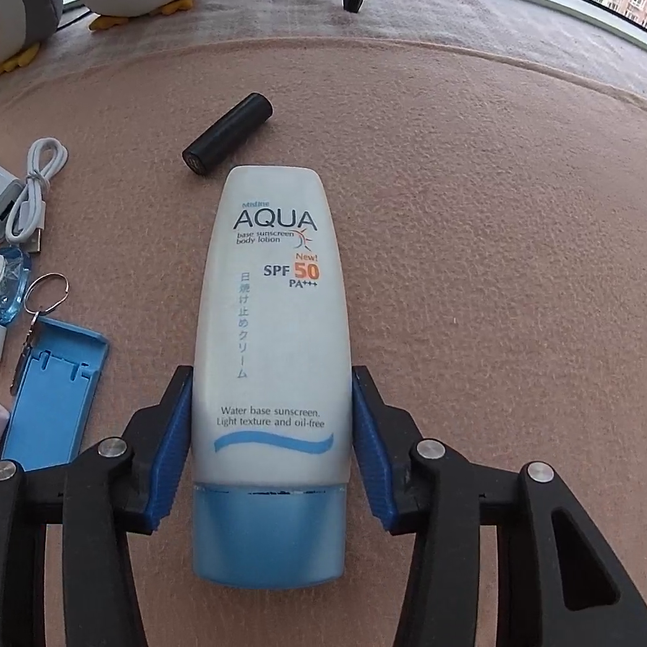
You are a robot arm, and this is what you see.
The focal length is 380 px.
1. Could you check which is nearer to the camera, the small bottle located at 8,267 or the blue cap located at 266,538?
The blue cap.
2. For a two-finger grasp, how wide is the white-and-blue sunscreen tube?
44 millimetres.
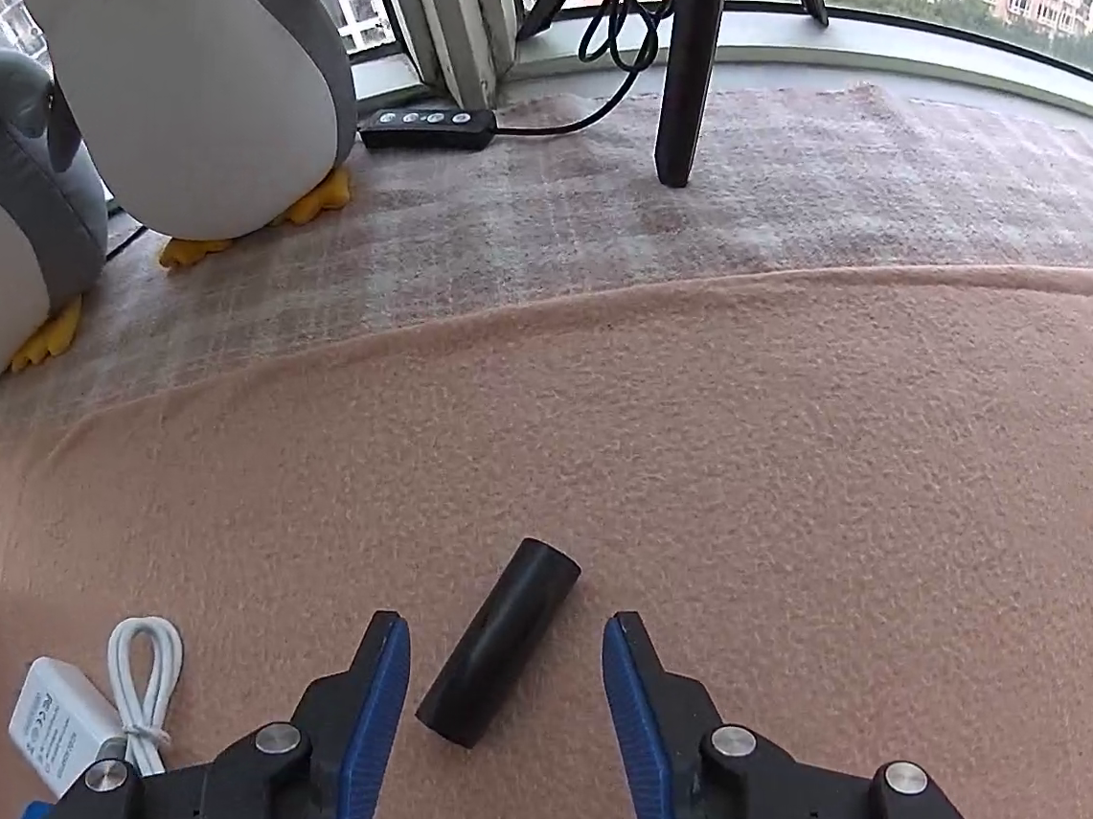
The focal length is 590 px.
3. For a two-finger grasp, how wide is the black cylinder located at 492,654?
16 millimetres.
